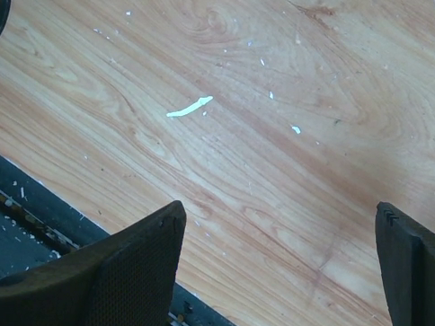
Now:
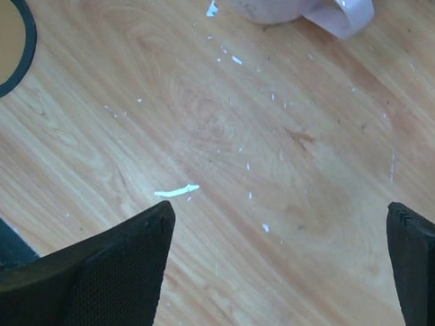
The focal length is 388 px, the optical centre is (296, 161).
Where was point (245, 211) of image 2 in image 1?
[269, 115]
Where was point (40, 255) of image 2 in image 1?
[70, 204]
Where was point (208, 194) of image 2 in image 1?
[224, 104]
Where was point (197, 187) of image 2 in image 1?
[210, 98]
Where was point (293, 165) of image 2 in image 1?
[314, 48]
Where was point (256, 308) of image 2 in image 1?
[303, 224]
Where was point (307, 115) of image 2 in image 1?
out of view
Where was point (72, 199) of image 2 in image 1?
[86, 140]
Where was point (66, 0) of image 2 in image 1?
out of view
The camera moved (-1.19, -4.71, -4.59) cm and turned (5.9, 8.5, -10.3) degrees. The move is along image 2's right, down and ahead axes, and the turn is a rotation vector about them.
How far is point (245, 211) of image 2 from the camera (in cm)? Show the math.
In image 1: (269, 115)
Lens distortion: small
With the camera's turn undone = (269, 115) rotated by (-5.9, -8.5, 10.3) degrees = (216, 145)
Disparity in y = 145 − 211 = -66 px
Pixels from centre = 145 − 161 = -16 px
Depth = (focal length × move down − pixels from centre × move ahead) / disparity = (388 × (-4.71) − (-16) × (-4.59)) / (-66) = (-1827.48 − 73.44) / (-66) = -1900.92 / (-66) = 28.8 cm
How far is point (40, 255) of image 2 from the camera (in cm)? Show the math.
In image 1: (70, 204)
Lens distortion: small
With the camera's turn undone = (70, 204) rotated by (-5.9, -8.5, 10.3) degrees = (-27, 200)
Disparity in x = -27 − 40 = -67 px
Pixels from centre = -27 − 296 = -323 px
Depth = (focal length × move right − pixels from centre × move ahead) / disparity = (388 × (-1.19) − (-323) × (-4.59)) / (-67) = (-461.72 − 1482.57) / (-67) = -1944.29 / (-67) = 29.0 cm
